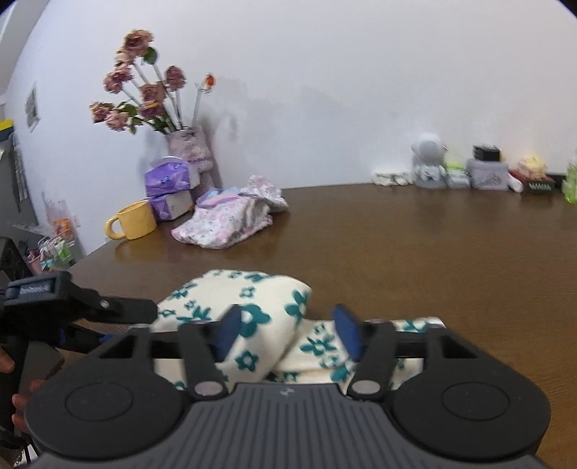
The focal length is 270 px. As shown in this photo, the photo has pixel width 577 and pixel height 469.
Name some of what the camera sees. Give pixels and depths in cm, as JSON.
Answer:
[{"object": "yellow mug", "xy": [133, 220], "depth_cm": 59.6}]

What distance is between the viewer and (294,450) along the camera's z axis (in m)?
0.036

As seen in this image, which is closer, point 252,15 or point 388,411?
point 388,411

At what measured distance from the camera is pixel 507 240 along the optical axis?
30.1 centimetres

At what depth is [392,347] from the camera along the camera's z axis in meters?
0.077

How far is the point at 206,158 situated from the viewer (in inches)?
30.40

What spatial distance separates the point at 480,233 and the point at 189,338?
418mm

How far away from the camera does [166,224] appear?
67.1 centimetres

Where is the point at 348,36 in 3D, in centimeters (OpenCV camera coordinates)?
(15.3, -53.4, 52.5)

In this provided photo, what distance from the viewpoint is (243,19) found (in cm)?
57.9

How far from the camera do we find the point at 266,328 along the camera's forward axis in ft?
0.594

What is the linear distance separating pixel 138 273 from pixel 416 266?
43.6 centimetres

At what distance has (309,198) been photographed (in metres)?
0.631

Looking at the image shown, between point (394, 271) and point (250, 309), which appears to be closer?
point (250, 309)

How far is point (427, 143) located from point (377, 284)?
430 mm

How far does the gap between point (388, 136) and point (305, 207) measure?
299 millimetres

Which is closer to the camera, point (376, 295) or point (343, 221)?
point (376, 295)

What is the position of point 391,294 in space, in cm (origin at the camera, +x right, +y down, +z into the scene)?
(10.7, 5.2, 26.4)
